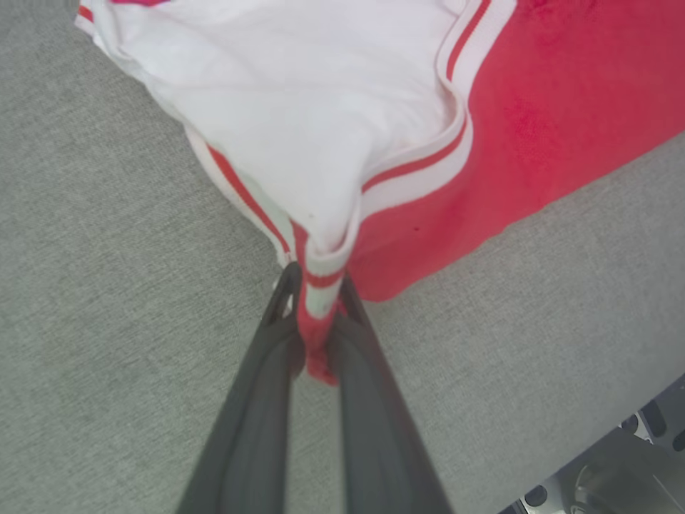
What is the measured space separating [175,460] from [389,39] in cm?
20.3

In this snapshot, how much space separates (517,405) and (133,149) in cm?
21.5

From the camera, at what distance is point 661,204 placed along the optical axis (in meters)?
0.183

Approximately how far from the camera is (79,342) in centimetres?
13.9

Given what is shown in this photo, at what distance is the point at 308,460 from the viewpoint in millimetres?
159

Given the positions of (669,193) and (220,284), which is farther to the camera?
(669,193)

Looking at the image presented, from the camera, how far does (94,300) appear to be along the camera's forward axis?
13.9cm

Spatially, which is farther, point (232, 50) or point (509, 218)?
point (509, 218)

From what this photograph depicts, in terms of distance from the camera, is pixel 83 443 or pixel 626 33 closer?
pixel 83 443

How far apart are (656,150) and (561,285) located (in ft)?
0.293

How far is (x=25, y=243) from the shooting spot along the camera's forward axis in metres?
0.135

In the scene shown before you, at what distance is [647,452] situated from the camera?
0.368 m

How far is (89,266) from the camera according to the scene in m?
0.139

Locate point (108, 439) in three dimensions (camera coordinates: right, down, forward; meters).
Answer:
(-0.098, 0.077, 0.143)

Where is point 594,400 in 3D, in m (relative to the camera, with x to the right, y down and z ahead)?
(0.136, 0.078, 0.191)

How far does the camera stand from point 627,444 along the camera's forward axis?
38.9 cm

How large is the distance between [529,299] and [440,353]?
5.1 centimetres

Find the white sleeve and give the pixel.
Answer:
[302,128]
